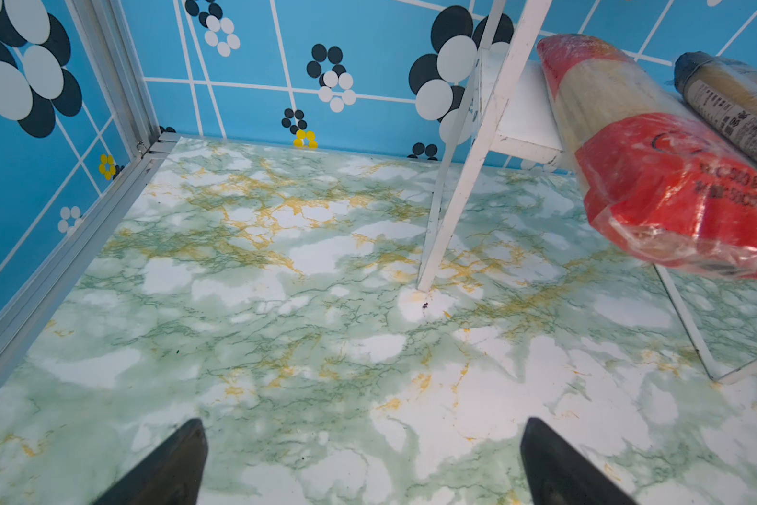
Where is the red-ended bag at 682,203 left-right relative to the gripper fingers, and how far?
right by 13.6 centimetres

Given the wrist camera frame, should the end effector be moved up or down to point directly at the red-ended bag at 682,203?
up

